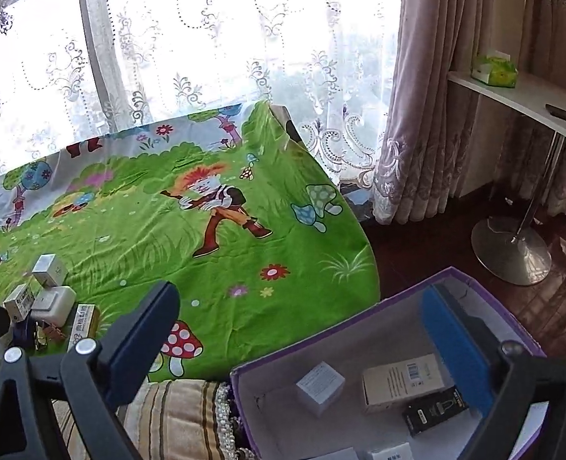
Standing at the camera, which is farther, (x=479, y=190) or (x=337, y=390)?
(x=479, y=190)

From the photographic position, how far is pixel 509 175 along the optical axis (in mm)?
1241

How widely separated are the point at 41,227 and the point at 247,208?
460 millimetres

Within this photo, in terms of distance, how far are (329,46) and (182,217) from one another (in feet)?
2.178

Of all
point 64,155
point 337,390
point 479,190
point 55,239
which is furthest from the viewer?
point 479,190

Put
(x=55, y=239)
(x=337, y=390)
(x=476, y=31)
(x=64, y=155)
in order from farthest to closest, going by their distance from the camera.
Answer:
(x=476, y=31) → (x=64, y=155) → (x=55, y=239) → (x=337, y=390)

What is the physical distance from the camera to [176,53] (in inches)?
25.44

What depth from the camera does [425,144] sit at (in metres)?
0.916

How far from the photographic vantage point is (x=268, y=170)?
519 mm

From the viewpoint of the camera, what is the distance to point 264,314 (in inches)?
13.32

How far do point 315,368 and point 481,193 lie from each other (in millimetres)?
1444

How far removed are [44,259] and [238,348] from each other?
13.29 inches

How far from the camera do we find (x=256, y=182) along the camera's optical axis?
534mm

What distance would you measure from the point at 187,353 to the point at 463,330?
0.299 meters

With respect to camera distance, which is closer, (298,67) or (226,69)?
(226,69)

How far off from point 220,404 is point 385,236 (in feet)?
3.595

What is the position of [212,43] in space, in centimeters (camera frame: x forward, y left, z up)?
(66.2, 19.1, 47.4)

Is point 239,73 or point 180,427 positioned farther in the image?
point 239,73

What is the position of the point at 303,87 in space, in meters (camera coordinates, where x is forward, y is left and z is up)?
(0.834, -0.058, 0.425)

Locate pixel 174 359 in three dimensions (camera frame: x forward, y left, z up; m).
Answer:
(0.301, 0.120, -0.145)

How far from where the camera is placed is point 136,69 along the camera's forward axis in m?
0.632

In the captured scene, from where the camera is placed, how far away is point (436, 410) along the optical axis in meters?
0.279

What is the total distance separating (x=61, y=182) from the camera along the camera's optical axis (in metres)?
0.609
